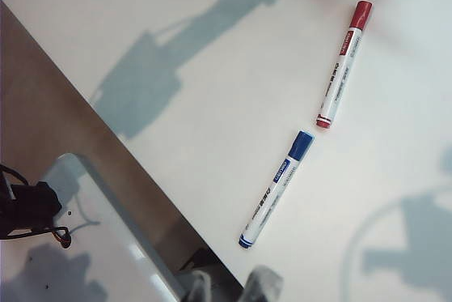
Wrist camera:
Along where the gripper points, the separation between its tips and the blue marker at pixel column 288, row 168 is 263 mm.
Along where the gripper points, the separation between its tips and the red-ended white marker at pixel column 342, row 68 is 319 mm.
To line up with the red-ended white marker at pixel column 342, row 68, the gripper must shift right.
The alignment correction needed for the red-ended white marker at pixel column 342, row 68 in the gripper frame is 89 mm to the right and 69 mm down.
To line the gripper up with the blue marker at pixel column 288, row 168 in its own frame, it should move 31 mm to the right and 163 mm down.
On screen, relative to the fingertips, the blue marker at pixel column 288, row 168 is higher.
